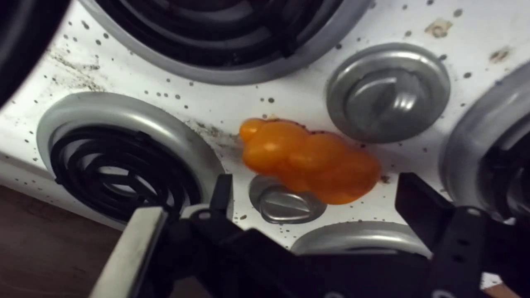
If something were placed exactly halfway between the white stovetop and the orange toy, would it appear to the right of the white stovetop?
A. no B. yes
A. no

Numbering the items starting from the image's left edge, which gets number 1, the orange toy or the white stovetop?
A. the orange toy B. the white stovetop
A. the orange toy

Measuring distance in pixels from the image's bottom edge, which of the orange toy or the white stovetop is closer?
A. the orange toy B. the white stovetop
A. the orange toy

